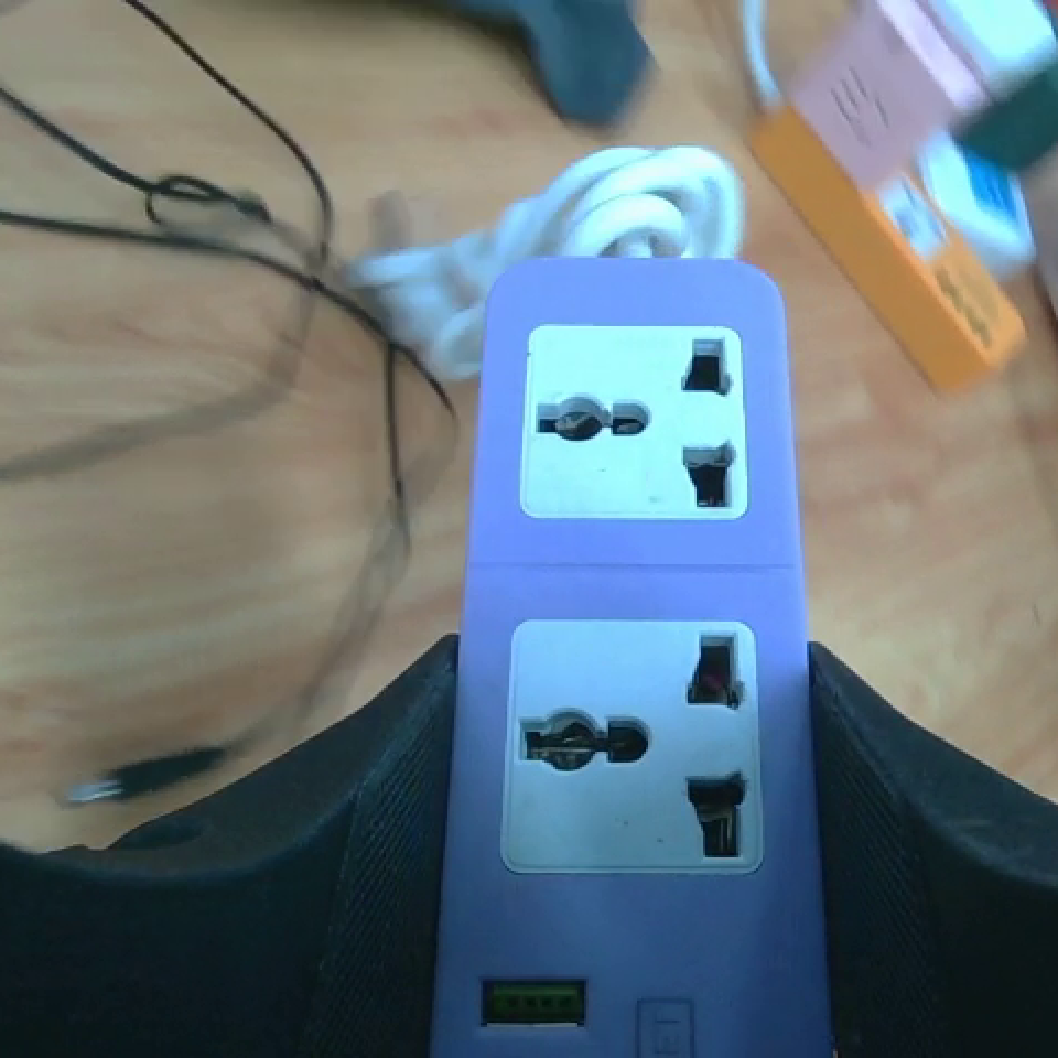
How much distance separates the camera from the socket at pixel (631, 386)? Answer: About 145mm.
What's the socket at pixel (631, 386)'s width? Answer: About 33mm.
